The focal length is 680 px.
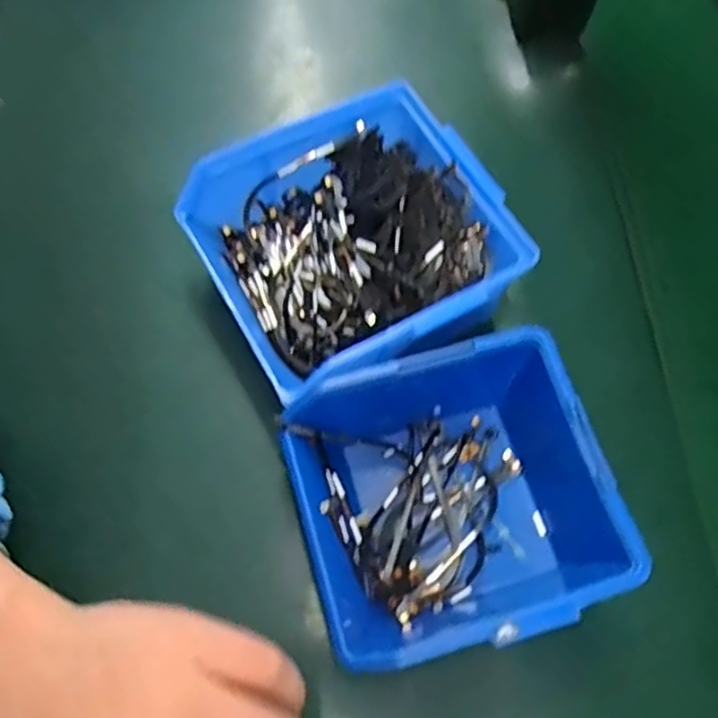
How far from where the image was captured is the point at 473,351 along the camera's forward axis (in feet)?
0.979

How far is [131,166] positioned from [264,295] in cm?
55.7

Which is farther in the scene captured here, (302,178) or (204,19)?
(204,19)

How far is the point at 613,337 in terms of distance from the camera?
37.4 centimetres

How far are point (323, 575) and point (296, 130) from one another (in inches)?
8.43

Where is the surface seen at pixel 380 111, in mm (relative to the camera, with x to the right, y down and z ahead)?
(12, -131, 358)

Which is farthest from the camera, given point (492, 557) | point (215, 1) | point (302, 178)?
point (215, 1)

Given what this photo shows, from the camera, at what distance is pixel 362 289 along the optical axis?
13.22 inches

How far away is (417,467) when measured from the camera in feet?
1.080

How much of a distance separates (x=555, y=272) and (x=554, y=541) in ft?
0.492

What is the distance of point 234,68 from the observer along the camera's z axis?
79.3 cm

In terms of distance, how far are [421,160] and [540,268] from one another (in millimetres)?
98

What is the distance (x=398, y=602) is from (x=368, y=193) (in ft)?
0.649

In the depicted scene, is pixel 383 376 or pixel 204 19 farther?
pixel 204 19

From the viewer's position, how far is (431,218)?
0.332 meters

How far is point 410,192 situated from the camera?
333mm

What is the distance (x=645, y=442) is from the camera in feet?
1.190

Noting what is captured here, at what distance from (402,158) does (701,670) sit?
283 millimetres

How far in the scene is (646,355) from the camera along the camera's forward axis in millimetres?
372

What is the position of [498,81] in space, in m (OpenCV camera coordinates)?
(0.091, -0.182, 0.442)

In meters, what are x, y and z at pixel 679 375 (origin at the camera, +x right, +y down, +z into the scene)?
(0.173, 0.009, 0.367)

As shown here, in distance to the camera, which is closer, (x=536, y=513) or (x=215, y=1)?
(x=536, y=513)

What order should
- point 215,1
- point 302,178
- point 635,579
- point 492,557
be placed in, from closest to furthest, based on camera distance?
point 635,579, point 492,557, point 302,178, point 215,1
